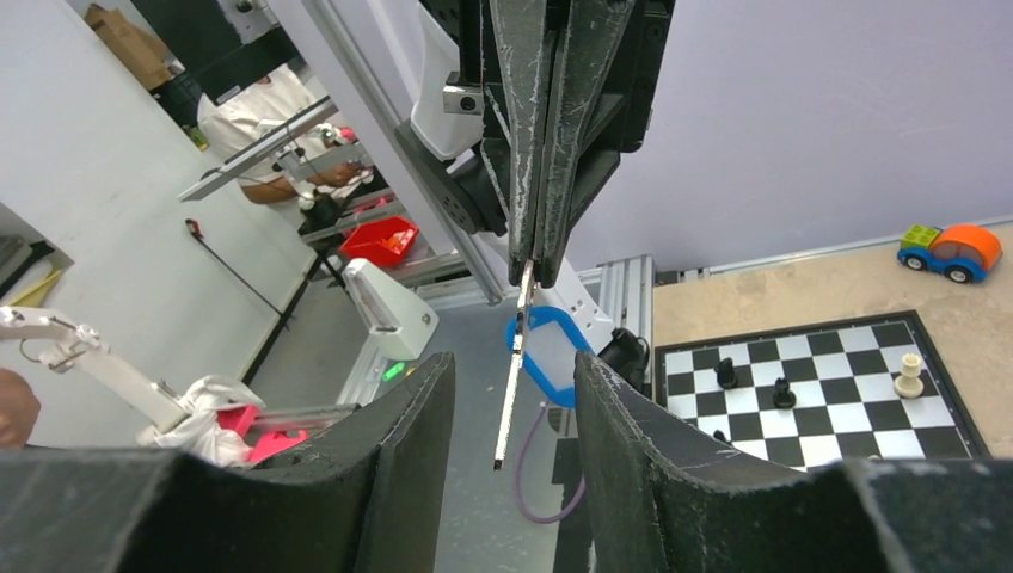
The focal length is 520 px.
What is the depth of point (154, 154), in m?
2.45
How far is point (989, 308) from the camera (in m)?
0.61
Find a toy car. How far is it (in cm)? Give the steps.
Location: (958, 251)
Edges: (943, 274), (958, 225)
Span in pixels = √((958 − 943)² + (274 − 225)²) = 51 px
Actual span ≈ 6.3 cm
Depth = focal length × actual span / span in pixels = 520 × 6.3 / 51 = 64.2 cm
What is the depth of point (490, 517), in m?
0.68
